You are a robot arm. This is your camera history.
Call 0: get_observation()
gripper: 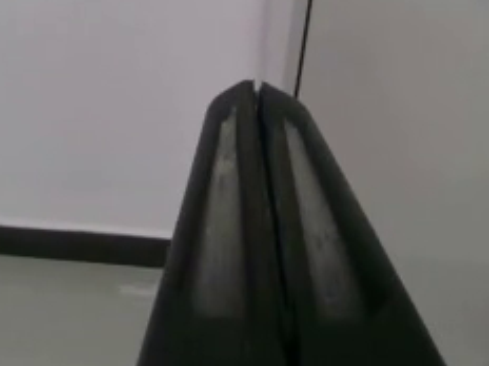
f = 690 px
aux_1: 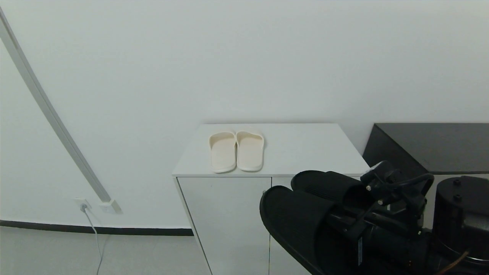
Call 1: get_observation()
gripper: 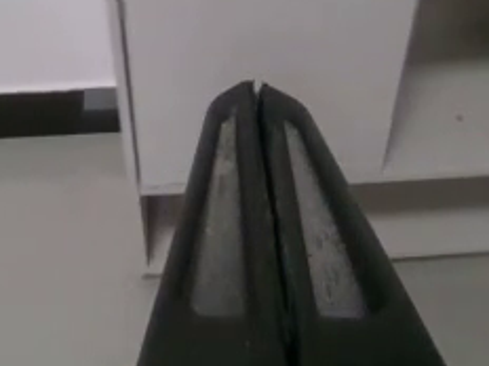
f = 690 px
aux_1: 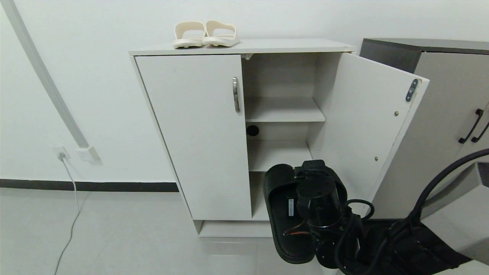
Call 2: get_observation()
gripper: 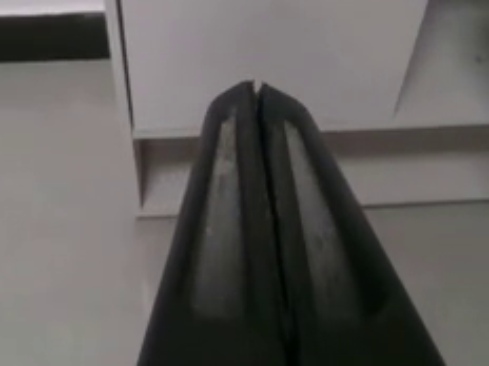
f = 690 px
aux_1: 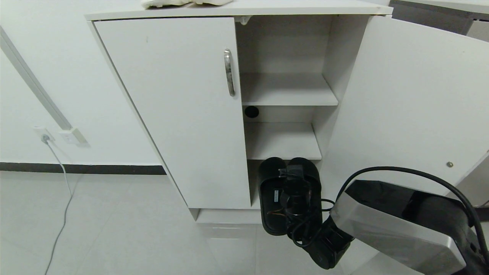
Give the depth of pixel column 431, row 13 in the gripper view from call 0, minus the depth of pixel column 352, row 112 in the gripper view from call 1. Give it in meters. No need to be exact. -0.19 m
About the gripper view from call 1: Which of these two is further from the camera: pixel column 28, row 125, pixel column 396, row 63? pixel column 28, row 125
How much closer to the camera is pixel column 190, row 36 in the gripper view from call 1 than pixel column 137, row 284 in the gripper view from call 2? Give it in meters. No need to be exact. 0.13 m
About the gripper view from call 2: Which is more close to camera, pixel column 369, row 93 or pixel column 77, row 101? pixel column 369, row 93
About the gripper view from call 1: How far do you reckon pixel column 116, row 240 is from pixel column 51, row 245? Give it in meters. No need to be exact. 0.07 m
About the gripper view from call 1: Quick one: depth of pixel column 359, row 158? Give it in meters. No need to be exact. 0.58 m
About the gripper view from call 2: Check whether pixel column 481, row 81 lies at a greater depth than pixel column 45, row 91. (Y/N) N
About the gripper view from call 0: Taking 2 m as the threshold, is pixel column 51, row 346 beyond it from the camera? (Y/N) N
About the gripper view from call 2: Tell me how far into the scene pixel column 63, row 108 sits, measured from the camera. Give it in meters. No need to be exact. 0.70 m
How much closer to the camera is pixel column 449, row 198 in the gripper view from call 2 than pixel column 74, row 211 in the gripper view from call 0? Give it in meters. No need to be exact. 0.20 m
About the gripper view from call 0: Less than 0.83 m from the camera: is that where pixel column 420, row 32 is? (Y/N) Y
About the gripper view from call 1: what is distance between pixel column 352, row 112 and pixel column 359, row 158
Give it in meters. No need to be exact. 0.05 m
